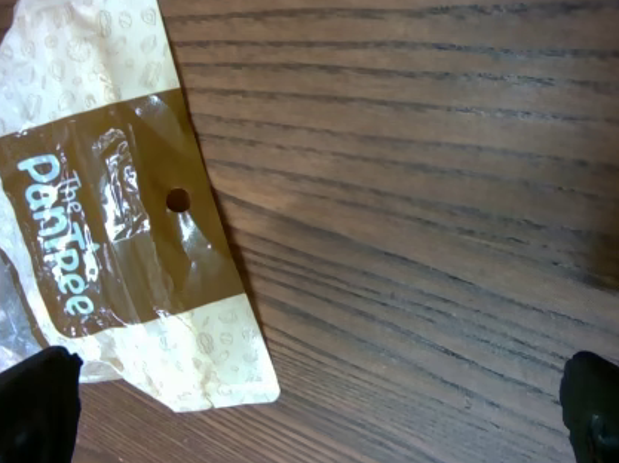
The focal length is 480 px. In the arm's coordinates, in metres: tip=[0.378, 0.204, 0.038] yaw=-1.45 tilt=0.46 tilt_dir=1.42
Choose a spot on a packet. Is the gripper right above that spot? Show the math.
Packet: at (58, 171)
Spot straight below the gripper: (403, 279)
Error right in the image ~ -0.108 m
Error up in the image ~ 0.023 m
Image right, in the arm's axes = (cos(yaw), sin(yaw)) = (cos(-1.45), sin(-1.45)) = (0.121, -0.993)
Image up, in the arm's axes = (-sin(yaw), cos(yaw)) = (0.993, 0.121)
Move = error right * image right + error up * image up = -0.108 * (0.121, -0.993) + 0.023 * (0.993, 0.121) = (0.010, 0.110) m
Goal = tip + move = (0.378, 0.204) + (0.010, 0.110) = (0.388, 0.314) m
Distance to move = sqrt(0.010**2 + 0.110**2) = 0.110 m
Lined up (within 0.02 m)? 0.110 >= 0.02, so no
